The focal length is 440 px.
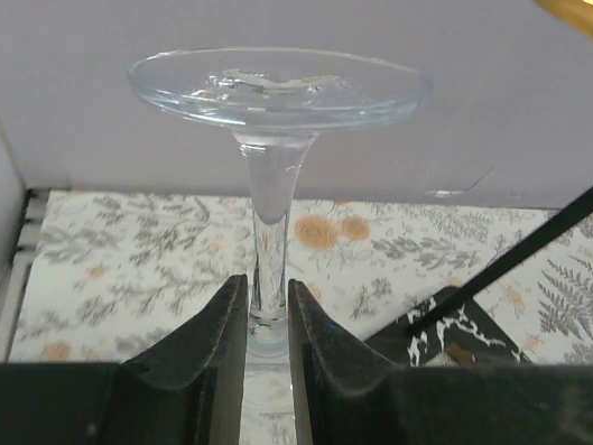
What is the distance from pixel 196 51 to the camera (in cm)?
29.7

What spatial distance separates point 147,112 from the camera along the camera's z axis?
337 millimetres

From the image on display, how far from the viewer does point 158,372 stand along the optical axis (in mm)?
68

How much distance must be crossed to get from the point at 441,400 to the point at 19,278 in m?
0.378

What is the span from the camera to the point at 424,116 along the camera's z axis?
15.32 inches

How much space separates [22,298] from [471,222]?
1.371ft

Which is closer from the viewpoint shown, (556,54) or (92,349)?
(92,349)

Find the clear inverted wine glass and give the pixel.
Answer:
[276,81]

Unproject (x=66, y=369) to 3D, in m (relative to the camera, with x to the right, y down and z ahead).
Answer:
(-0.018, 0.011, 0.032)

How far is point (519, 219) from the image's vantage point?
1.580 ft

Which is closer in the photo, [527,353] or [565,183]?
[527,353]

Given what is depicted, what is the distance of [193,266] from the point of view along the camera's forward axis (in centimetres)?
36.2

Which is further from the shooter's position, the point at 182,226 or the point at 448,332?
the point at 182,226

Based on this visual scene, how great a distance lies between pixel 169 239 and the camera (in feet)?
1.223

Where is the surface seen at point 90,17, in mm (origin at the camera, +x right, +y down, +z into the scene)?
(-131, -131, 275)

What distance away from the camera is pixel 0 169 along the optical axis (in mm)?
334

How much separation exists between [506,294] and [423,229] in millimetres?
96

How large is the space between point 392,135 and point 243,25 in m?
0.168
